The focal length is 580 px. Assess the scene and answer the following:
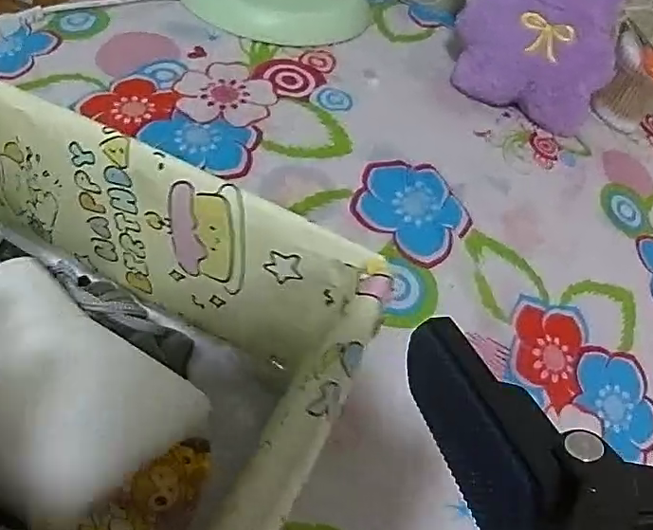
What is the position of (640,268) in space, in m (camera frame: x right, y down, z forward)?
(0.225, 0.012, 0.375)

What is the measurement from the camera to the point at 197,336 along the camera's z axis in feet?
0.81

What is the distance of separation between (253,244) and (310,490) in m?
0.11

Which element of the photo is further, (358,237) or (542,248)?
(542,248)

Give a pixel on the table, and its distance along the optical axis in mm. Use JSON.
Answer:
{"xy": [532, 275], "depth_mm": 344}

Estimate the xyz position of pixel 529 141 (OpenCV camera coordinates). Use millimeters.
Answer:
(162, -89, 432)

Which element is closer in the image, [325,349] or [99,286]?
[325,349]

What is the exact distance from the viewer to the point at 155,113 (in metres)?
0.35

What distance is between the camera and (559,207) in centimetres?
39.2

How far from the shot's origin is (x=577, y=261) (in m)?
0.36

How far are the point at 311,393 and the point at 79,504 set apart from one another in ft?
0.26

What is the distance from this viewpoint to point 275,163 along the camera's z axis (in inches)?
13.80

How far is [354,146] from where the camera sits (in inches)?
14.87

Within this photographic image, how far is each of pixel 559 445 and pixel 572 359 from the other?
0.831 ft

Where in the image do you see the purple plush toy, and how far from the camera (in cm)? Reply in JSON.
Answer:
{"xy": [541, 9], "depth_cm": 39.6}

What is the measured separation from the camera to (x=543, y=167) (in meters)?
0.41

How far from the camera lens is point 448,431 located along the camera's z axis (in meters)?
0.10

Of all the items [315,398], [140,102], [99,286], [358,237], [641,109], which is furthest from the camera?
[641,109]

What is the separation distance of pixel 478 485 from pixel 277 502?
63 mm
